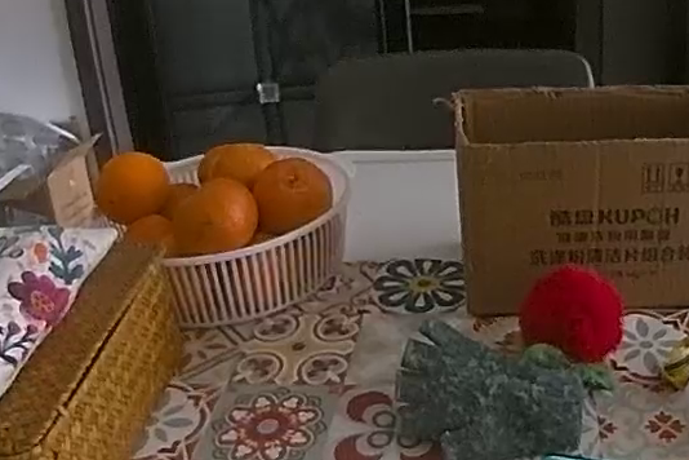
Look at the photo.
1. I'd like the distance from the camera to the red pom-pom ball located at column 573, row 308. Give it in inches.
~21.6 inches.
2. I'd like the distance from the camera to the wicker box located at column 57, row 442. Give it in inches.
~16.7 inches.
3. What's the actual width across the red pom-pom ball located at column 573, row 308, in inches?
~2.9 inches.
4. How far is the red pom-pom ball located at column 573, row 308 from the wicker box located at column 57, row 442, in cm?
~35.1 centimeters.
